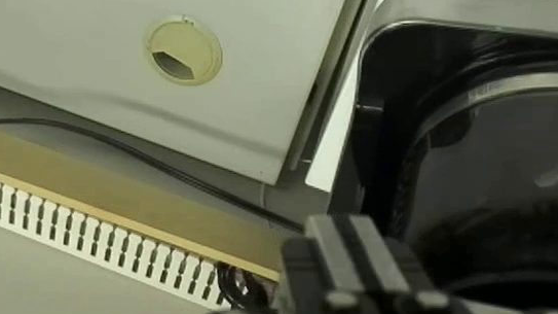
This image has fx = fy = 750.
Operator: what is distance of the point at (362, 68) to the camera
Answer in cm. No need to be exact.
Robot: 42
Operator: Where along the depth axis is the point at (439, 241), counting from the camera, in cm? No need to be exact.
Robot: 33
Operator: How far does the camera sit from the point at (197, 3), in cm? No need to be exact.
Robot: 61
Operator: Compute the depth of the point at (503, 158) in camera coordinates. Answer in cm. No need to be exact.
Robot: 35
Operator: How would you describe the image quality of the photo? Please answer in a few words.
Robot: Slightly soft, with low fine detail.
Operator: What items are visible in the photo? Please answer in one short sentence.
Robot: The photo shows a pale panel with a round cream-coloured fitting, a dark cable, a tan strip, a white slotted strip, a glossy black object with a curved rim, and part of a gripper.
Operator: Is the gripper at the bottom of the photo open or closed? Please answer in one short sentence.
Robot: The gripper appears to be closed, as its fingers are close together.
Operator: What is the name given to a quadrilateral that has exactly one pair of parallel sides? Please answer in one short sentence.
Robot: Such a quadrilateral is called a trapezium in British English, or a trapezoid in American English.
